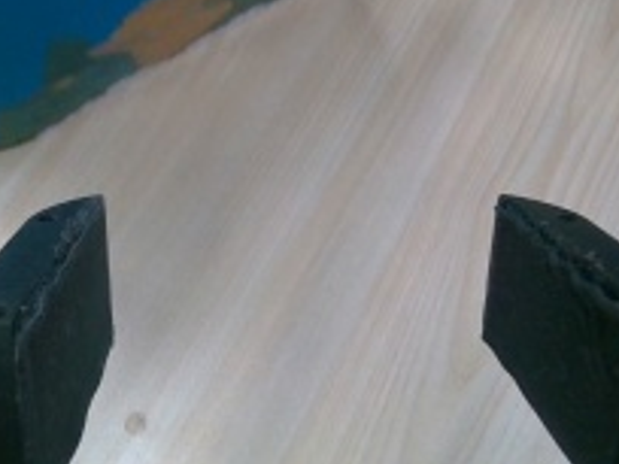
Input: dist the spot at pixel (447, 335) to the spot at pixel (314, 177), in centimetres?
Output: 6.9 centimetres
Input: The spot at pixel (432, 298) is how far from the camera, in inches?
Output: 8.9 inches
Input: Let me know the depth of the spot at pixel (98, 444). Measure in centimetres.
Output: 19.2 centimetres
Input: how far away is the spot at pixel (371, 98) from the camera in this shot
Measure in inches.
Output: 9.8 inches
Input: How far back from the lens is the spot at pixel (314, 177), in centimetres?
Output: 23.3 centimetres
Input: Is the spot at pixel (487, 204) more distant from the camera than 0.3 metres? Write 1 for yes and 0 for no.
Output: 0
